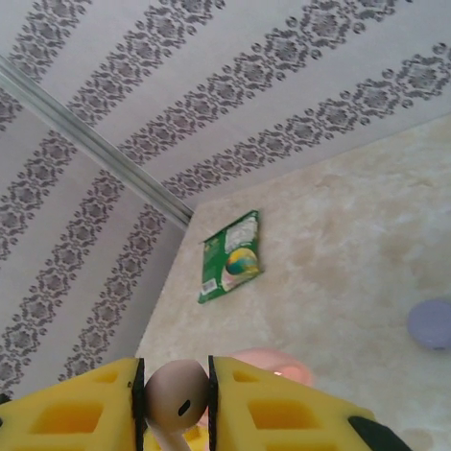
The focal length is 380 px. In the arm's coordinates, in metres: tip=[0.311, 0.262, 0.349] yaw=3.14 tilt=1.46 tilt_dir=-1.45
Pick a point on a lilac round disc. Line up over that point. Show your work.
Lilac round disc: at (436, 321)
Spot straight below the gripper: (177, 376)
Offset right in the image ~ 0.033 m
Offset up in the image ~ 0.187 m
Image right, in the arm's axes = (cos(yaw), sin(yaw)) = (cos(3.14), sin(3.14)) = (-1.000, 0.002)
Image up, in the arm's axes = (-sin(yaw), cos(yaw)) = (-0.002, -1.000)
Move = offset right * image right + offset up * image up = 0.033 * (-1.000, 0.002) + 0.187 * (-0.002, -1.000) = (-0.033, -0.187) m
Goal = tip + move = (0.311, 0.262) + (-0.033, -0.187) = (0.278, 0.075) m
Distance to move = sqrt((-0.033)**2 + (-0.187)**2) = 0.190 m
Lined up already (within 0.02 m)? 0.190 >= 0.02, so no
